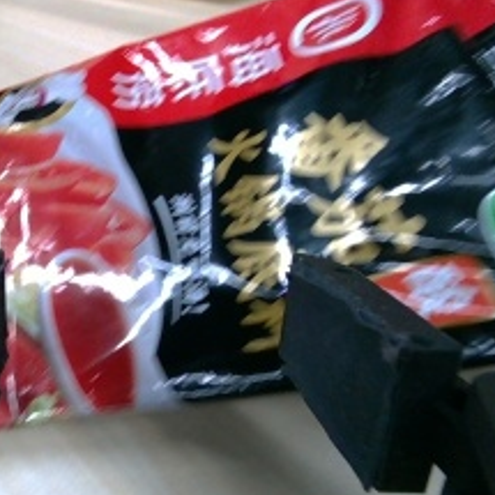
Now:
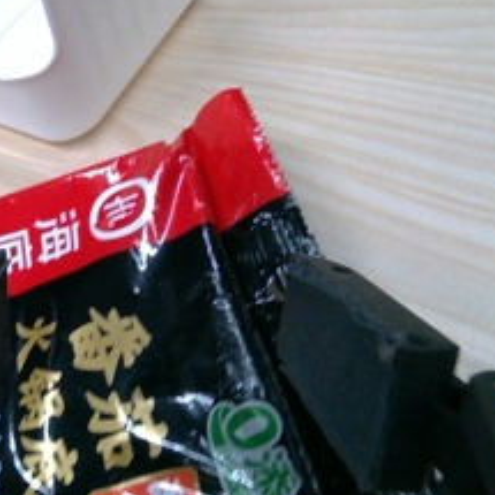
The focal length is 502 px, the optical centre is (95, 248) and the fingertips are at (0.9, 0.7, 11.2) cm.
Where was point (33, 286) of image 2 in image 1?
[224, 107]
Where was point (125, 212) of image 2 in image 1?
[340, 26]
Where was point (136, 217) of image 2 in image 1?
[357, 29]
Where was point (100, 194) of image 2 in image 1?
[305, 16]
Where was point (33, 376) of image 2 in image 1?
[240, 183]
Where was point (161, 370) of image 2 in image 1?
[404, 169]
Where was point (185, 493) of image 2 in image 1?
[463, 276]
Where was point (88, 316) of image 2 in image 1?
[304, 124]
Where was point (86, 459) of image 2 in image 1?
[314, 259]
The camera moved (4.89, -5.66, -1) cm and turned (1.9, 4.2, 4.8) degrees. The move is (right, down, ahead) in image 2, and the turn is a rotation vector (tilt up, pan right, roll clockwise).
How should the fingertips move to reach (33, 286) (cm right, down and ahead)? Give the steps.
Match in image 1: (224, 107)
Lens distortion: small
With the camera's turn undone = (224, 107) rotated by (-1.9, -4.2, -4.8) degrees = (173, 118)
Parallax in y = 118 - 286 = -168 px
Pixels from centre = 118 - 248 = -130 px
Depth = (focal length * move down - pixels from centre * move ahead) / parallax = (502 * (-5.66) - (-130) * (-1)) / (-168) = (-2841.32 - 130) / (-168) = -2971.32 / (-168) = 17.7 cm
Right of the camera = (x - centre x) * depth / focal length = (33 - 95) * 17.7 / 502 = -2.2 cm
Down from the camera = (y - centre y) * depth / focal length = (286 - 248) * 17.7 / 502 = 1.3 cm
From the fingertips = (right, down, depth) - fingertips = (-2.2, 1.3, 17.7) - (0.9, 0.7, 11.2) = (-3.1, 0.6, 6.5) cm
Would the fingertips close on that exact spot? no
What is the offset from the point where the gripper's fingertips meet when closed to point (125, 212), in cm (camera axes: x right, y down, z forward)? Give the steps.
Match in image 1: (340, 26)
Lens distortion: small
With the camera's turn undone = (340, 26) rotated by (-1.9, -4.2, -4.8) degrees = (275, 35)
Parallax in y = 35 - 212 = -177 px
Pixels from centre = 35 - 248 = -213 px
Depth = (focal length * move down - pixels from centre * move ahead) / parallax = (502 * (-5.66) - (-213) * (-1)) / (-177) = (-2841.32 - 213) / (-177) = -3054.32 / (-177) = 17.3 cm
Right of the camera = (x - centre x) * depth / focal length = (125 - 95) * 17.3 / 502 = 1.0 cm
Down from the camera = (y - centre y) * depth / focal length = (212 - 248) * 17.3 / 502 = -1.2 cm
From the fingertips = (right, down, depth) - fingertips = (1.0, -1.2, 17.3) - (0.9, 0.7, 11.2) = (0.1, -1.9, 6.1) cm
Would the fingertips close on that exact spot? no
